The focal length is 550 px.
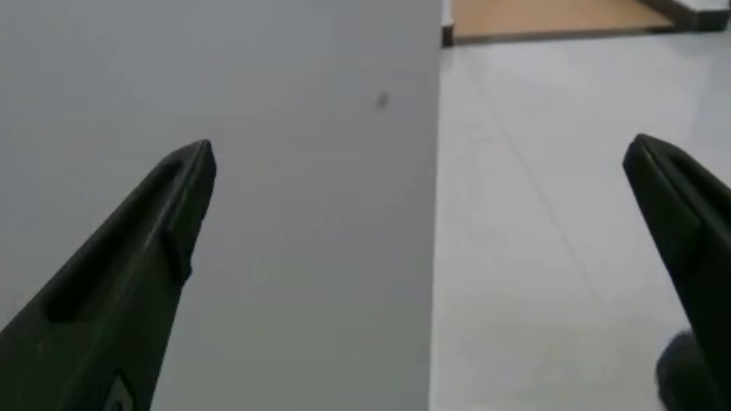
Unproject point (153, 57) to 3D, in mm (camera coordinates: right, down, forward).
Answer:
(-131, -91, 342)

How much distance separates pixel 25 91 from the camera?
0.34 meters

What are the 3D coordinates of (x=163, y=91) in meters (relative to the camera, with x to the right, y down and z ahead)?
(-0.129, -0.073, 0.354)

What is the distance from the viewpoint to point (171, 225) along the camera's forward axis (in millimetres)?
103

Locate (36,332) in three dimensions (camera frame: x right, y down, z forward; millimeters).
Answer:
(-46, 18, 79)

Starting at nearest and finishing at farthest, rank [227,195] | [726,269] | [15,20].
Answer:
[726,269] < [15,20] < [227,195]

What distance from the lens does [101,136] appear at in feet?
1.18

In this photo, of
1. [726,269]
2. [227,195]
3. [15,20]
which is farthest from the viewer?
[227,195]

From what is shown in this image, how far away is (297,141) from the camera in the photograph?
0.39 meters

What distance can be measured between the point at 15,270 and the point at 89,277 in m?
0.37

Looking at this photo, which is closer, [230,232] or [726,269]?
[726,269]

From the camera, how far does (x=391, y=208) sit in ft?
1.42

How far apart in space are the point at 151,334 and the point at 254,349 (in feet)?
1.34

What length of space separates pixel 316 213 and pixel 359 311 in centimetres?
11.1

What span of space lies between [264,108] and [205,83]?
41 mm

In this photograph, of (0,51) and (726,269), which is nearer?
(726,269)

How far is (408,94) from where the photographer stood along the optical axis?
38.2cm

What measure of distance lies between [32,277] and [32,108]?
13.2cm

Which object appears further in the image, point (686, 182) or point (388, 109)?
point (388, 109)

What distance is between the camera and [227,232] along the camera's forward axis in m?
0.42

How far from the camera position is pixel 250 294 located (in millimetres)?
453

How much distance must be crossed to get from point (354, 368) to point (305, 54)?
30.1 centimetres

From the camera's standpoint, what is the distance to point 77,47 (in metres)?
0.33
